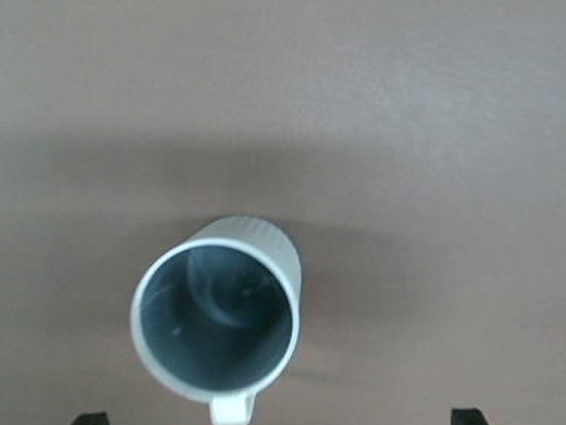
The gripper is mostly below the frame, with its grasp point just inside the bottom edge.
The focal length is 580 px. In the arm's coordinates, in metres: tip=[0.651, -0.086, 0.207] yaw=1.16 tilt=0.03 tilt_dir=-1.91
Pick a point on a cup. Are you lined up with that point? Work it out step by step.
Cup: pixel (215, 309)
Going straight down, the gripper lands at: (310, 265)
Error right in the image: about -0.062 m
Error up in the image: about -0.029 m
Image right, in the arm's axes = (cos(yaw), sin(yaw)) = (cos(1.16), sin(1.16)) = (0.399, 0.917)
Image up, in the arm's axes = (-sin(yaw), cos(yaw)) = (-0.917, 0.399)
Move = error right * image right + error up * image up = -0.062 * (0.399, 0.917) + (-0.029) * (-0.917, 0.399) = (0.002, -0.068) m
Goal = tip + move = (0.651, -0.086) + (0.002, -0.068) = (0.653, -0.154) m
Length of the move = sqrt(0.002^2 + (-0.068)^2) = 0.068 m
Lined up (within 0.02 m)? 0.068 >= 0.02, so no
